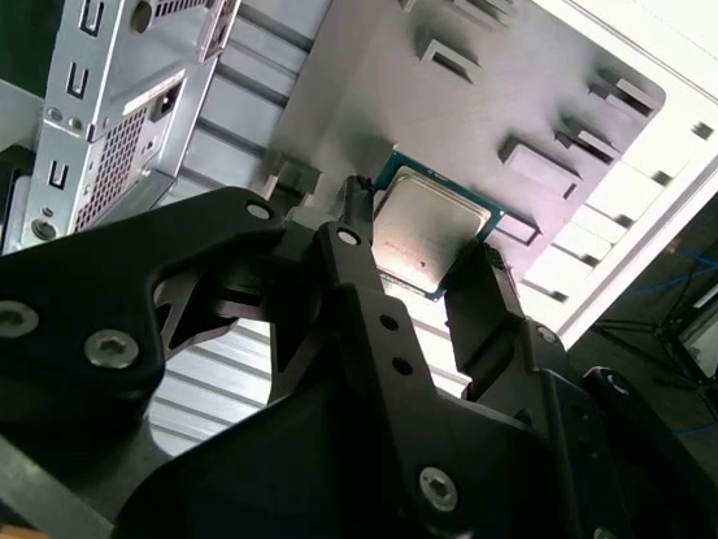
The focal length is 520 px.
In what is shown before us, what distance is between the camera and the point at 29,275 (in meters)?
0.072

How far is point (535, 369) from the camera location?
4.15 inches

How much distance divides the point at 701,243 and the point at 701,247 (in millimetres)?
12

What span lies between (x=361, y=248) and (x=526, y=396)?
0.153 ft

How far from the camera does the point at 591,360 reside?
1.488 metres

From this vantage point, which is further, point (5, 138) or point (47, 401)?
point (5, 138)

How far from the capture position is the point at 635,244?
15.57 inches

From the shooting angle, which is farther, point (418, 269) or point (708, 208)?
point (708, 208)

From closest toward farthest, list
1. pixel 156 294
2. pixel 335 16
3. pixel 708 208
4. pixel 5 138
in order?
pixel 156 294, pixel 5 138, pixel 335 16, pixel 708 208

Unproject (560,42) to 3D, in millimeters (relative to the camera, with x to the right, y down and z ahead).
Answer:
(125, -141, 312)

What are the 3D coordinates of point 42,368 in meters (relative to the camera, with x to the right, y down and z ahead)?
(-0.038, 0.012, 0.062)

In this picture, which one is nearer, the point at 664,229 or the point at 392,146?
the point at 392,146

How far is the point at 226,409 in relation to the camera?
509 millimetres

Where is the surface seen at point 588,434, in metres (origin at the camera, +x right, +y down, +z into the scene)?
(0.040, 0.029, 0.088)

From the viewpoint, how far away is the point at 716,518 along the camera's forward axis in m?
0.086

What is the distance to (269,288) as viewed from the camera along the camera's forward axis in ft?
0.385

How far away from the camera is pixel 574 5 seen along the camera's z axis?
0.304m

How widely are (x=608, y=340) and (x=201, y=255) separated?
5.089 ft

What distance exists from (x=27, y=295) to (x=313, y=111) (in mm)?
295

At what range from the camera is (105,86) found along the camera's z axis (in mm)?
175

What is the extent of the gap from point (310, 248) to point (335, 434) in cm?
5.1

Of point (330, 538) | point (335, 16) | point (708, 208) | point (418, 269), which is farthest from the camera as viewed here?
point (708, 208)

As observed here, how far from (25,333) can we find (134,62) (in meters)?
0.157
